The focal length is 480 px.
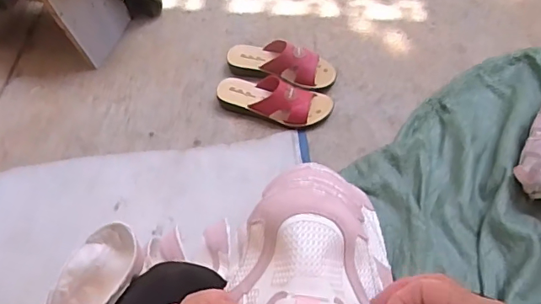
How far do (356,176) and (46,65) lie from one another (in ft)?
2.433

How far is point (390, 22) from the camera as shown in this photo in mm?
1122

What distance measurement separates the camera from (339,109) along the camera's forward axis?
982mm

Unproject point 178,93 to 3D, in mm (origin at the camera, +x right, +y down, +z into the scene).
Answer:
(-197, -124, 1021)

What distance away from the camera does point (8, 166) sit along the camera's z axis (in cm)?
93.1

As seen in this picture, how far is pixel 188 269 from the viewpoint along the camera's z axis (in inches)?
15.82

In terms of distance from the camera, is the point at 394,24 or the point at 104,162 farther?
the point at 394,24

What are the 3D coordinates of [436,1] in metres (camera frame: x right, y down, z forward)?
(0.398, -0.361, 1.151)

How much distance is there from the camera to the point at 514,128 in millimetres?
911

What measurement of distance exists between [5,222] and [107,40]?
0.455 m

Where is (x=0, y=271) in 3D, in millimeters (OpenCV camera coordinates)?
(-464, 206, 819)

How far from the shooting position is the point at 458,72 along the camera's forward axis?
102.3 cm

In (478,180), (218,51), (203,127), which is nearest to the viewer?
(478,180)

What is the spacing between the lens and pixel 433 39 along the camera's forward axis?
1.084 meters

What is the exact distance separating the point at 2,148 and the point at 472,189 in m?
0.907

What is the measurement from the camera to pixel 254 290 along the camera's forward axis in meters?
0.345

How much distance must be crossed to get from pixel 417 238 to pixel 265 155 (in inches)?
12.17

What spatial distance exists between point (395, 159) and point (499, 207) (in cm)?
18.8

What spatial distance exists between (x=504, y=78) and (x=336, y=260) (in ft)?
2.695

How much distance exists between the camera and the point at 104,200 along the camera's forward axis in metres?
0.875

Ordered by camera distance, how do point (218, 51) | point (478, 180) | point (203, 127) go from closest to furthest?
point (478, 180) → point (203, 127) → point (218, 51)

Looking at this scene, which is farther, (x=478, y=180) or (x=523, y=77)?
(x=523, y=77)

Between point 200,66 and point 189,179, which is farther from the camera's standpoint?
point 200,66
